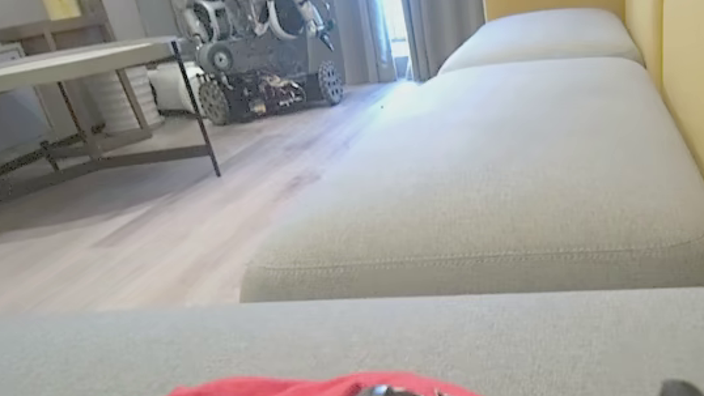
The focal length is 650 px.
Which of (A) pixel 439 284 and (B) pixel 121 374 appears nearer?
(B) pixel 121 374

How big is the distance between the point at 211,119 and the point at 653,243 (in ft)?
10.484

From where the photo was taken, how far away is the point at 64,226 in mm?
2328

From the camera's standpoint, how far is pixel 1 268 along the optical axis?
2.035 meters

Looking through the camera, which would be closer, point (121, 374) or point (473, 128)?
point (121, 374)

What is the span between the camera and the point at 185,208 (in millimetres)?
2277

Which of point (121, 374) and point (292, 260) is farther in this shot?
point (292, 260)

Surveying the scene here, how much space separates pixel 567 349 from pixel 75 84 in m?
3.108

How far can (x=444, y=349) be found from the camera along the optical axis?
1.351 feet

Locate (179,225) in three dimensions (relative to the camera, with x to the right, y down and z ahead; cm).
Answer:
(-49.5, 9.4, 212.2)

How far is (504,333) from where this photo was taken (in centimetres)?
41.7

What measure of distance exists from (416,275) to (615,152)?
1.108 ft

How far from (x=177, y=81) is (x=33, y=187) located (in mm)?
1217

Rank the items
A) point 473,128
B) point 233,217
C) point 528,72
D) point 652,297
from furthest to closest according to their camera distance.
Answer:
point 233,217
point 528,72
point 473,128
point 652,297

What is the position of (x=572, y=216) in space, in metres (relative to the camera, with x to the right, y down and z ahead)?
(0.231, 0.013, 0.674)

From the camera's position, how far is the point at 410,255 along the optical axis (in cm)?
69.8

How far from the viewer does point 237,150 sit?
294.1 cm

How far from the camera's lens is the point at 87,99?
3.312 m

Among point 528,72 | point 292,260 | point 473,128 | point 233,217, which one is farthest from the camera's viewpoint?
point 233,217

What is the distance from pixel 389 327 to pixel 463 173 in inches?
15.82

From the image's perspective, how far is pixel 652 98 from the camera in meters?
1.133

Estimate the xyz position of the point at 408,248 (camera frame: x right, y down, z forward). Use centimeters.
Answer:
(5.9, 5.2, 70.4)

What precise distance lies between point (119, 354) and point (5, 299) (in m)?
1.459
